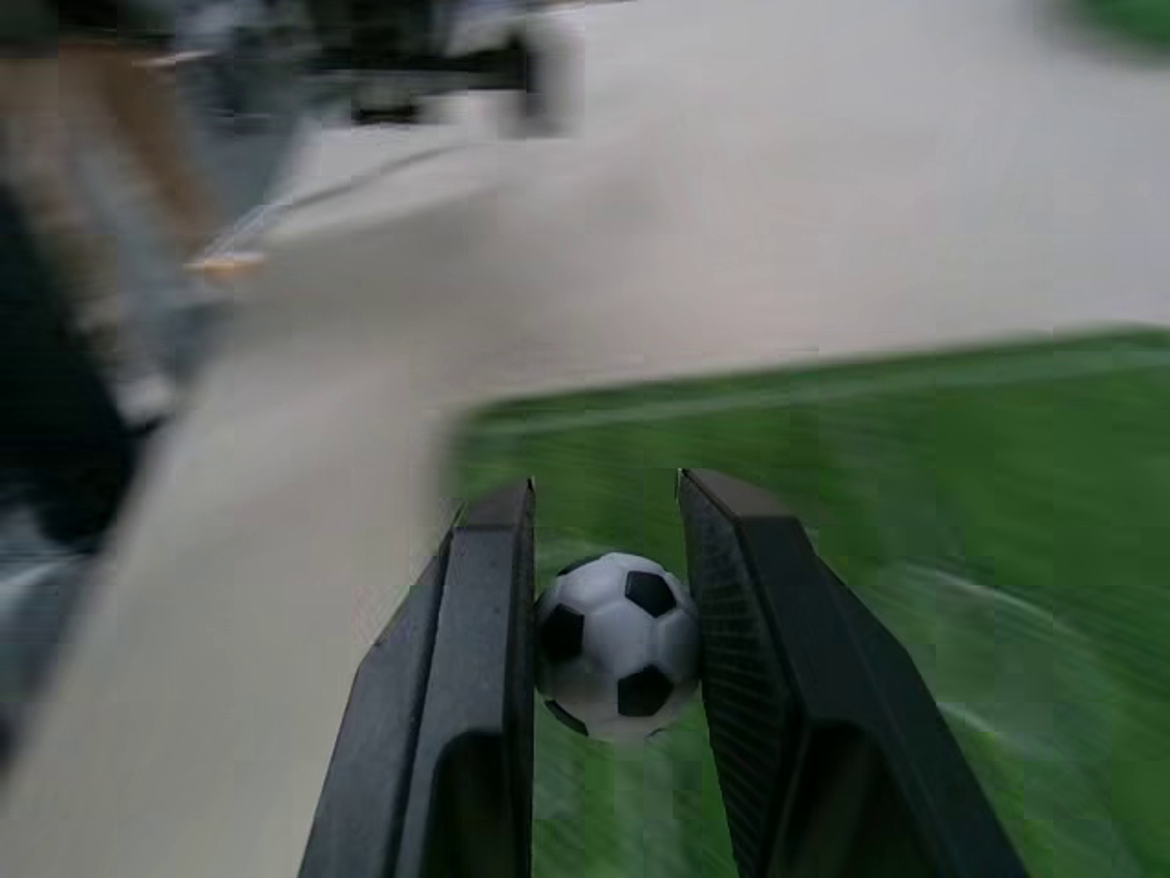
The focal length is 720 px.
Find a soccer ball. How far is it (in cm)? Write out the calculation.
Pixel: (618, 644)
Opposite edges: (617, 553), (617, 741)
Size in the image = 741 − 553 = 188 px
True size ≈ 2.2 cm
Distance = focal length × true size / size in the image = 720 × 2.2 / 188 = 8.4 cm
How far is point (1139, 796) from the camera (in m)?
0.14
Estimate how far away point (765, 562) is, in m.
0.07
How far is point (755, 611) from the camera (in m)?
0.07
